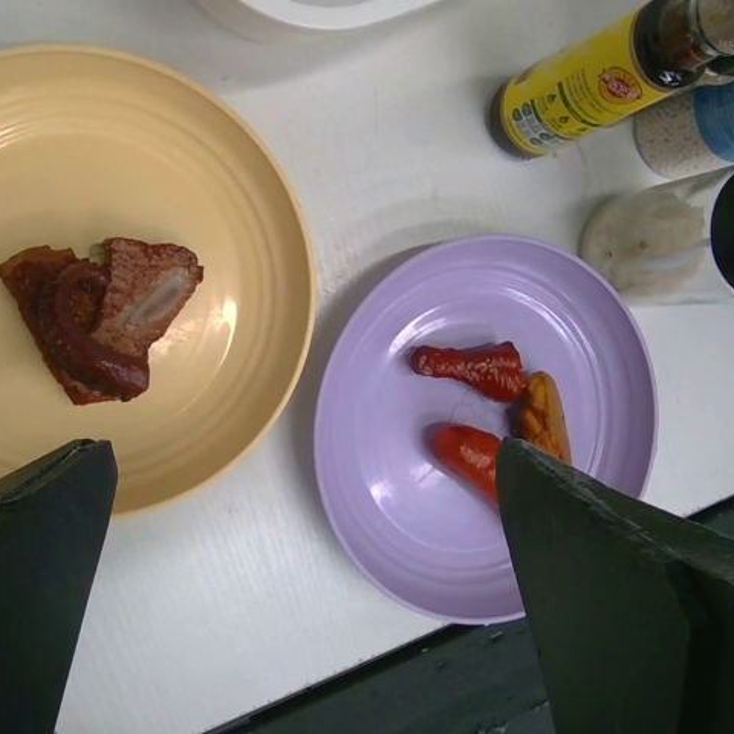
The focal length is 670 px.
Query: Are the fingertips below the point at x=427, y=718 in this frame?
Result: No.
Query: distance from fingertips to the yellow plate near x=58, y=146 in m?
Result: About 0.21 meters from the yellow plate.
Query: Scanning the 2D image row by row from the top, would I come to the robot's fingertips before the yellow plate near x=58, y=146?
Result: No.
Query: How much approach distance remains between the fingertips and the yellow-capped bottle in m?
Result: Looks like 0.18 meters.
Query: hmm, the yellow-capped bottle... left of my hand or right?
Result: Confirmed: right.
